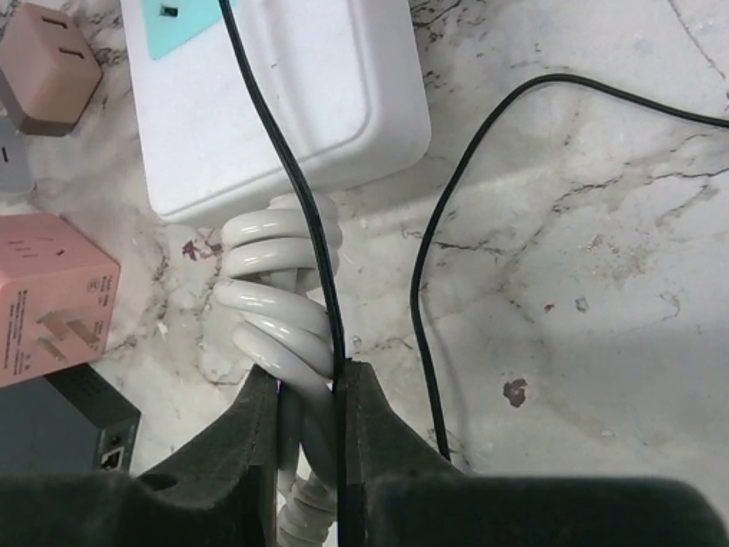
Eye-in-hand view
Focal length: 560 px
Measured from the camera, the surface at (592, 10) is 15.5 cm away.
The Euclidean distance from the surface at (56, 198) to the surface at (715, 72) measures 29.8 cm.
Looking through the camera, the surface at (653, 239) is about 15.5 cm away.
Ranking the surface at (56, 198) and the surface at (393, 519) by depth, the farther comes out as the surface at (56, 198).
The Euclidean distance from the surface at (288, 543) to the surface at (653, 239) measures 12.2 cm.
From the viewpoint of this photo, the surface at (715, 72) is 14.3 cm away.
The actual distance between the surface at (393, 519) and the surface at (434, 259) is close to 15.8 cm.
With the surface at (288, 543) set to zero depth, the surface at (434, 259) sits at 7.5 cm.
